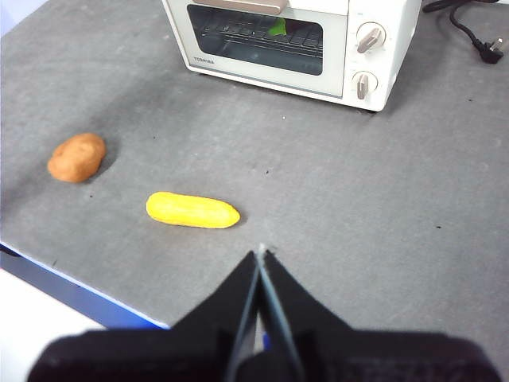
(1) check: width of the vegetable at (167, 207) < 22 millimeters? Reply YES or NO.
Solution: NO
